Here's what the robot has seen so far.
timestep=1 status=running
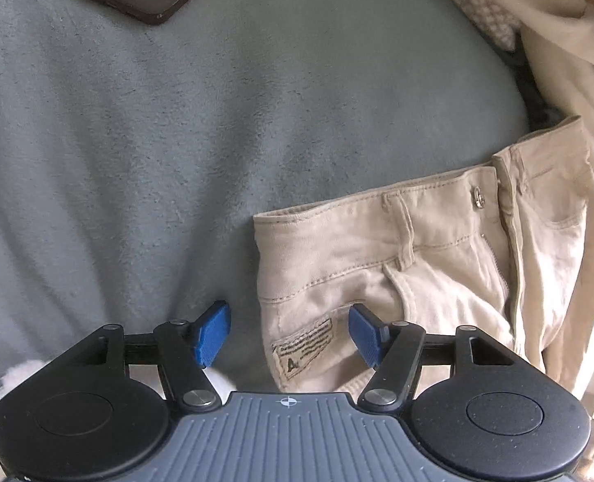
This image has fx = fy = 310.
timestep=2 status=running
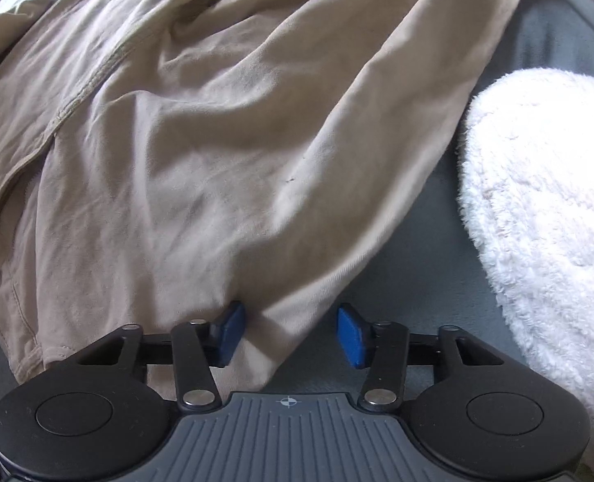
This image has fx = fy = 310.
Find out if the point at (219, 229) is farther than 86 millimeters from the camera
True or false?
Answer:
True
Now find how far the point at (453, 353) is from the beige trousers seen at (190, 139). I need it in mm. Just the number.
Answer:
145
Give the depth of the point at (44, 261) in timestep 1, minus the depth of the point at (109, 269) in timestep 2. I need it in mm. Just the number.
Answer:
-46
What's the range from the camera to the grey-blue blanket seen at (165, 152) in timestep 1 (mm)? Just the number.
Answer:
121
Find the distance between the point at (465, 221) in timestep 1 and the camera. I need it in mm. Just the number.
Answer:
179
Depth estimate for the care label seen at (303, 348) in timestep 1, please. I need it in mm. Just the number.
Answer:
140
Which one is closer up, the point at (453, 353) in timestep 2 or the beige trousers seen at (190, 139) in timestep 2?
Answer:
point at (453, 353) in timestep 2
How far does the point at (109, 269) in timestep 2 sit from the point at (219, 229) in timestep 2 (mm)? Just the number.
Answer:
69
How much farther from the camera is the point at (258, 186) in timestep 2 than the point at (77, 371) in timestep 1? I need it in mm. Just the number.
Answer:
77
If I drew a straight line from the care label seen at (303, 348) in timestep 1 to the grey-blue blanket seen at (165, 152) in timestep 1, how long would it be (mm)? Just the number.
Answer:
108
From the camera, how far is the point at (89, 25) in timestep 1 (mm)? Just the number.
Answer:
97
